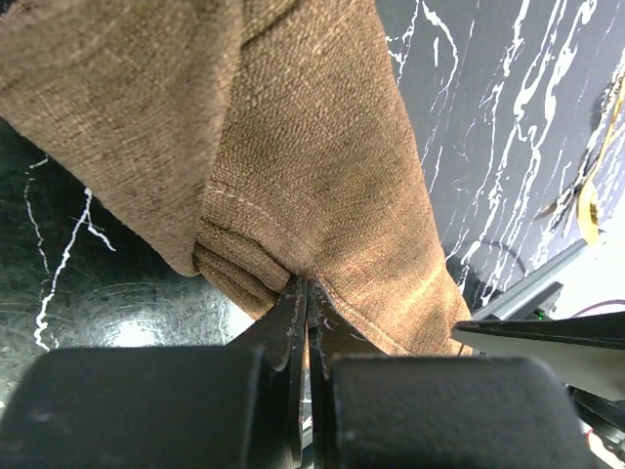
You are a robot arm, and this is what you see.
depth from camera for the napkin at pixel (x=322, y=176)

It's roughly 121 millimeters from the lens.

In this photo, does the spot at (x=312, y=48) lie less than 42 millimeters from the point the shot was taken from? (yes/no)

No.

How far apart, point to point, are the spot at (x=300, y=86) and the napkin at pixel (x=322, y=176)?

Just about 31 millimeters.

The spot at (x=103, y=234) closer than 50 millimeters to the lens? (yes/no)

No.

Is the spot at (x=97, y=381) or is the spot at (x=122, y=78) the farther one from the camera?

The spot at (x=122, y=78), by depth.

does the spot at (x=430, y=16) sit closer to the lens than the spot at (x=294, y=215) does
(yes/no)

No.

